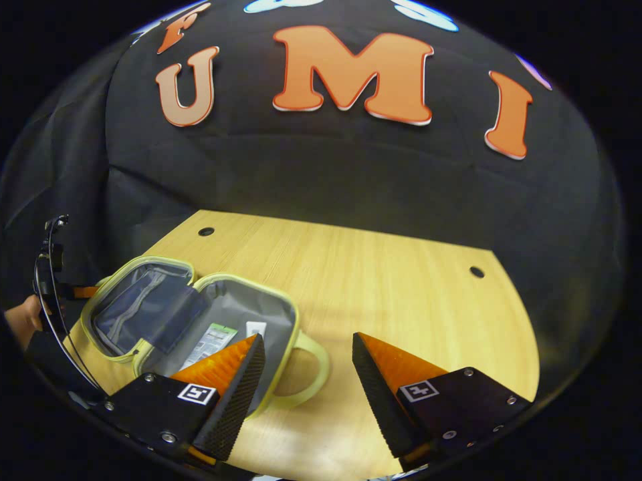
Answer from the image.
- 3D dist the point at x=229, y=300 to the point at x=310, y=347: 19cm
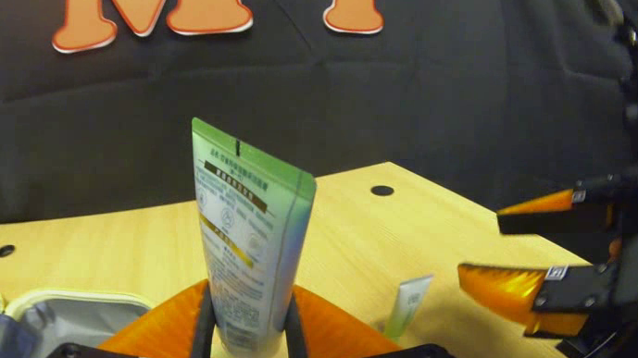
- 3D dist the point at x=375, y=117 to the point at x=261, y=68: 34cm
